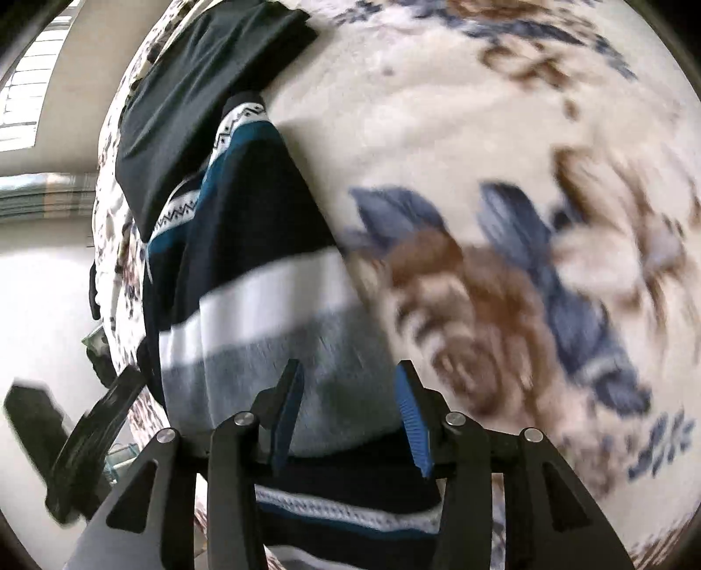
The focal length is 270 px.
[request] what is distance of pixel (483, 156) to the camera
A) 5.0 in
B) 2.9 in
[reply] A
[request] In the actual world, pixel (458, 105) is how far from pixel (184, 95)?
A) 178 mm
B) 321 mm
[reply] B
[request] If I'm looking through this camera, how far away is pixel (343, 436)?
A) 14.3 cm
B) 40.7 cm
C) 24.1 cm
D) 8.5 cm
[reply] A
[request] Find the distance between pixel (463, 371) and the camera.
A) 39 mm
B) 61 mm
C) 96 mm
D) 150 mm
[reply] D
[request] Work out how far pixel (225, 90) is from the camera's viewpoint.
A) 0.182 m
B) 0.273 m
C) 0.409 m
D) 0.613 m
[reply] A
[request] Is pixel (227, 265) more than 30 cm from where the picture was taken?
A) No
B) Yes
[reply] A
